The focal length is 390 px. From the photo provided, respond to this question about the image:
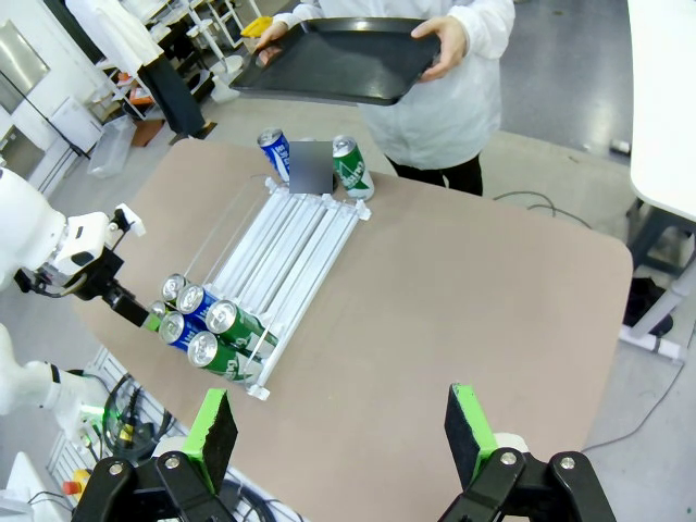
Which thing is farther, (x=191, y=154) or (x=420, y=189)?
(x=191, y=154)

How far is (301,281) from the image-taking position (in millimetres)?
685

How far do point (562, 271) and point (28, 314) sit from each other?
363.5 cm

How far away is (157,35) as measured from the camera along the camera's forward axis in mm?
2231

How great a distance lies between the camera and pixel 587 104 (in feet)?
5.78

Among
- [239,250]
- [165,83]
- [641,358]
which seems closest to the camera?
[239,250]

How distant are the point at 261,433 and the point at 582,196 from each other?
1644mm

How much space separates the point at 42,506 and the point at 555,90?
286.2 centimetres

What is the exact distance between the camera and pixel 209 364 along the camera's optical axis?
1.693 ft

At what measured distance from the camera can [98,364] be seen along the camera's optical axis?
0.96m

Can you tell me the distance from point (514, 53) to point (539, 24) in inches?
18.41

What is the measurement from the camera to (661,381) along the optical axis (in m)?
1.14

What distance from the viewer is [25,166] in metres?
3.03

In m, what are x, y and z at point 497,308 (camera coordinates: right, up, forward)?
(0.223, -0.056, 0.565)

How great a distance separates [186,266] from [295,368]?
0.36m

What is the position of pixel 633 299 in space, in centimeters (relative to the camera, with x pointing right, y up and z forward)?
(109.3, -11.0, 124.6)

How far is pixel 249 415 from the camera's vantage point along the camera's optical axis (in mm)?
607

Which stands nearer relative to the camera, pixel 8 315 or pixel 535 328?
pixel 535 328

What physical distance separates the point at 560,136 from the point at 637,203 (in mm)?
564

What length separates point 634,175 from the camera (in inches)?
23.22

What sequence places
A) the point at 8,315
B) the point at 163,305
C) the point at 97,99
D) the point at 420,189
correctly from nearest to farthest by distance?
the point at 163,305
the point at 420,189
the point at 8,315
the point at 97,99

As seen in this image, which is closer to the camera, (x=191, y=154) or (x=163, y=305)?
(x=163, y=305)

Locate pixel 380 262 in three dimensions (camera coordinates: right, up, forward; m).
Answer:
(0.052, 0.014, 0.663)
